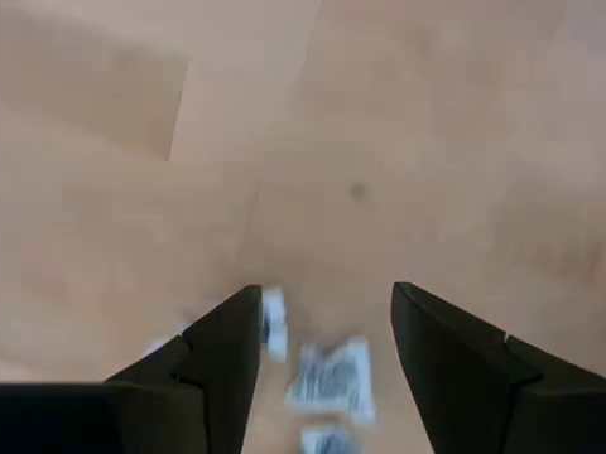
The photo places point (344, 328) at a depth of 21.5 centimeters.
Going straight from point (162, 67) to point (554, 247) covers 20.6 centimeters.
The depth of point (30, 232) is 20.3 centimeters.
Depth-wise, of point (374, 331) and point (162, 67), the nearer is point (162, 67).
